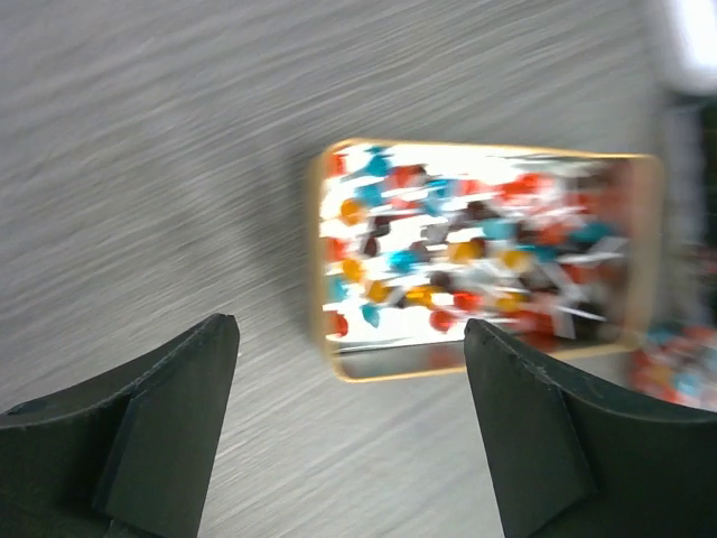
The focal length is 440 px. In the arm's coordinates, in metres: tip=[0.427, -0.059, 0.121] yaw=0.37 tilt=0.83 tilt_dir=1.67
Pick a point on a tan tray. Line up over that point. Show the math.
Tan tray: at (318, 280)
Where the gripper would land: (299, 288)
Error right in the picture: about 0.010 m
Error up in the picture: about 0.005 m
Picture right, in the arm's axes = (cos(yaw), sin(yaw)) = (cos(0.37), sin(0.37)) = (0.932, 0.362)
Picture up, in the arm's axes = (-sin(yaw), cos(yaw)) = (-0.362, 0.932)
Move = error right * picture right + error up * picture up = 0.010 * (0.932, 0.362) + 0.005 * (-0.362, 0.932) = (0.008, 0.008) m
Target = tip + move = (0.427, -0.059) + (0.008, 0.008) = (0.435, -0.051) m
Length of the move = sqrt(0.008^2 + 0.008^2) = 0.011 m
Already lined up (within 0.02 m)? 0.011 < 0.02, so yes
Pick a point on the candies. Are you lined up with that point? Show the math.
Candies: at (471, 251)
Where the gripper would land: (299, 288)
Error right in the picture: about 0.103 m
Error up in the picture: about 0.020 m
Picture right, in the arm's axes = (cos(yaw), sin(yaw)) = (cos(0.37), sin(0.37)) = (0.932, 0.362)
Picture up, in the arm's axes = (-sin(yaw), cos(yaw)) = (-0.362, 0.932)
Move = error right * picture right + error up * picture up = 0.103 * (0.932, 0.362) + 0.020 * (-0.362, 0.932) = (0.089, 0.056) m
Target = tip + move = (0.427, -0.059) + (0.089, 0.056) = (0.516, -0.003) m
Length of the move = sqrt(0.089^2 + 0.056^2) = 0.105 m
Lined up (within 0.02 m)? 0.105 >= 0.02, so no
